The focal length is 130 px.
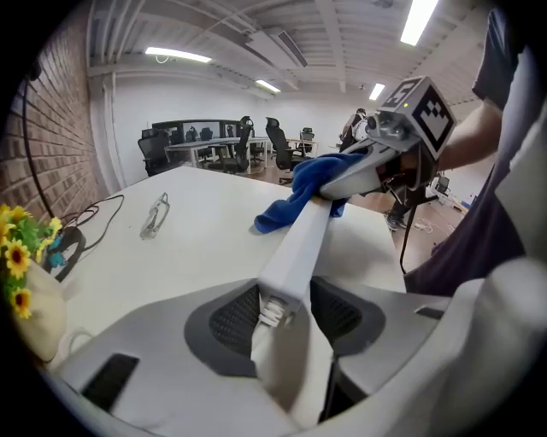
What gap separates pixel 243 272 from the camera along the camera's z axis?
0.442ft

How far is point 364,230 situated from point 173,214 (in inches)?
14.39

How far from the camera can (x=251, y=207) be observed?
248mm

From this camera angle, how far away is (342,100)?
10.848ft

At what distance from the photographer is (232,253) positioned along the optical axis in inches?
6.08

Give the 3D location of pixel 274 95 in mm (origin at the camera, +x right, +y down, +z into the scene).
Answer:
(-363, -4523, 3868)

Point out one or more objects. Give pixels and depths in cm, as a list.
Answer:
- white power strip (299, 247): 10.0 cm

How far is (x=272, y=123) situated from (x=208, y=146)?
1.095 meters

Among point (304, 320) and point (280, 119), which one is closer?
point (304, 320)

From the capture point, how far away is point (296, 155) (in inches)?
85.25

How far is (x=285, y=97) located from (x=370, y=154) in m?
5.568

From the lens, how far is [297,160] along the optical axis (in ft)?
6.248

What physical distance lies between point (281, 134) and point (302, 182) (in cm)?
229.1

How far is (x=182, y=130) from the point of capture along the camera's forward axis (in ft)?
8.671

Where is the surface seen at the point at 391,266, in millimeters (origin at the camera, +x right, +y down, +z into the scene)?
(154, 77, 147)

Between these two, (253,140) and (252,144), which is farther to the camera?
(252,144)

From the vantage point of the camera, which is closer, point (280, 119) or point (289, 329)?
point (289, 329)

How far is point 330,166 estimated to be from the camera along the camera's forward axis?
15.1 centimetres
